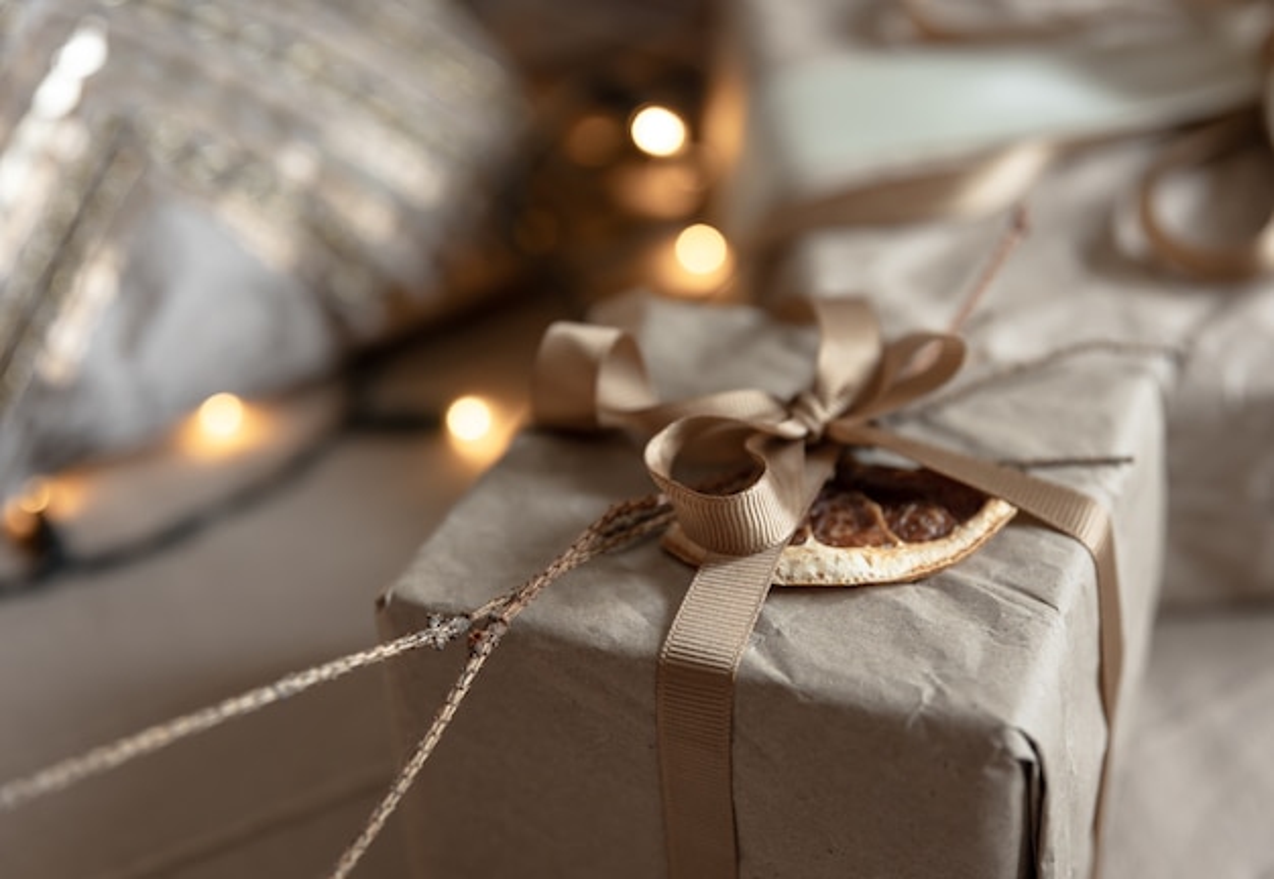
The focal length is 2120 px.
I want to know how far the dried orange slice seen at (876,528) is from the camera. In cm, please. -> 37.2 cm
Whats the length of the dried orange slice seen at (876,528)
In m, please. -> 0.060 m
